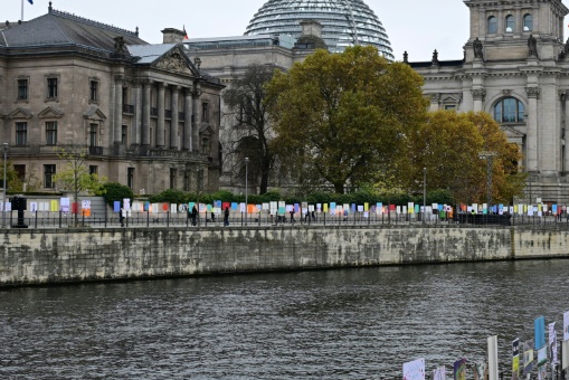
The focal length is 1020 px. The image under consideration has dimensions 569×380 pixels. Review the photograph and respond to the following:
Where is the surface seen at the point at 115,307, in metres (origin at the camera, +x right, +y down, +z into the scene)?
(-8.38, 5.86, 51.10)

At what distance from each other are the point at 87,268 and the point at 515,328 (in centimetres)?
2946

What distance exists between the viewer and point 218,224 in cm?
7807

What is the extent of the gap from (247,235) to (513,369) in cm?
5282

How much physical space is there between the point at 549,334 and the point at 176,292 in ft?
117

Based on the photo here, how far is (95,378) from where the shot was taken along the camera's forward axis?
108 ft

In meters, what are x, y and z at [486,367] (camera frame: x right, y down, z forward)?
(4.63, 4.05, 23.22)

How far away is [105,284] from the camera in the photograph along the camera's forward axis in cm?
6393

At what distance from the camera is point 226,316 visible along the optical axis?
48470 millimetres

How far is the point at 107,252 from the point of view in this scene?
65136mm

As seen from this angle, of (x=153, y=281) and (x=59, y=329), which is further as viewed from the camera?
(x=153, y=281)

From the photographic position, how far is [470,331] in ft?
144

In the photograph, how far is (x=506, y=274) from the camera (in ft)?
258

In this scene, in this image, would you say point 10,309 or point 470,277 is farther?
point 470,277

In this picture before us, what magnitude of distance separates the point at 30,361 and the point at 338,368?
34.7 feet

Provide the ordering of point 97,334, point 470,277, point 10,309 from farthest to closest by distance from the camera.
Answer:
1. point 470,277
2. point 10,309
3. point 97,334

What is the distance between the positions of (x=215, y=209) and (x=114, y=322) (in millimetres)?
33014

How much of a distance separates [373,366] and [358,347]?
174 inches

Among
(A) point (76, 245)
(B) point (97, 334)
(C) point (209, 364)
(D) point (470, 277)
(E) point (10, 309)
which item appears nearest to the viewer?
(C) point (209, 364)

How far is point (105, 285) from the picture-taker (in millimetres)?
63170

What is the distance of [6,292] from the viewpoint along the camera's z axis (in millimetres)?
57606

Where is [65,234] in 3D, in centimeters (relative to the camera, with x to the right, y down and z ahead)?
(-1333, 269, 6278)

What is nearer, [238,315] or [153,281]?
[238,315]
